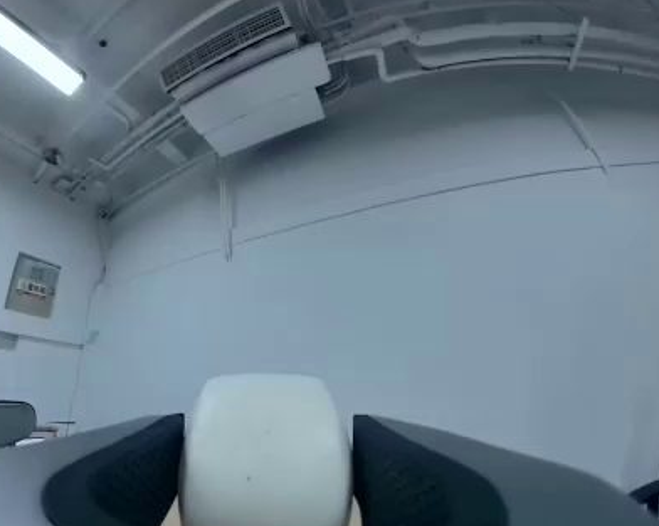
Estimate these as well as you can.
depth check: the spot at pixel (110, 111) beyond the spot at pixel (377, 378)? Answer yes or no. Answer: Yes
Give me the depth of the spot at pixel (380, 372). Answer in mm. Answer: That's 1112 millimetres.
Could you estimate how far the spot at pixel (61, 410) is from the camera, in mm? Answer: 1160 millimetres or so.
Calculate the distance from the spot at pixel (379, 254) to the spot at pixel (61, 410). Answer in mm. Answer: Looks like 2750 millimetres.
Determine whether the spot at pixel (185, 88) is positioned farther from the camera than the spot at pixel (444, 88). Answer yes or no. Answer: No
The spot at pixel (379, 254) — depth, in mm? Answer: That's 1329 millimetres.
